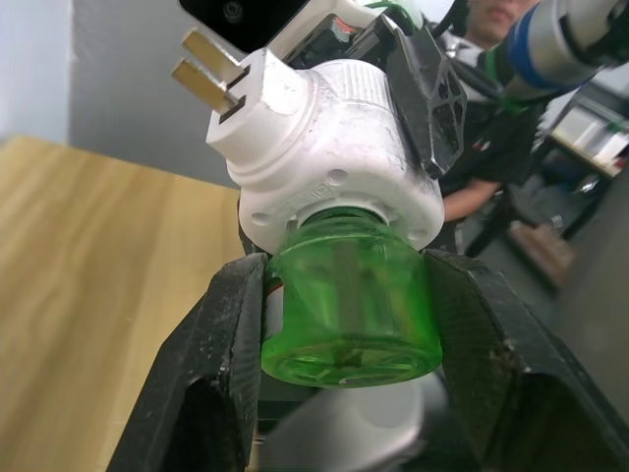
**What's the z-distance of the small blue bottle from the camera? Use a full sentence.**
I can't tell, because I don't see any small blue bottle.

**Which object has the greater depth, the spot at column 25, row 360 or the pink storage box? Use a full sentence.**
I can't spot any pink storage box.

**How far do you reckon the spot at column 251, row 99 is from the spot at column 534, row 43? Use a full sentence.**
The estimated distance from the spot at column 534, row 43 to the spot at column 251, row 99 is 242 mm.

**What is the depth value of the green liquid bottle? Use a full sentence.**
The distance between the lens and the green liquid bottle is 75 mm.

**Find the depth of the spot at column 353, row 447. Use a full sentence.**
In this image, the depth of the spot at column 353, row 447 is roughly 329 mm.

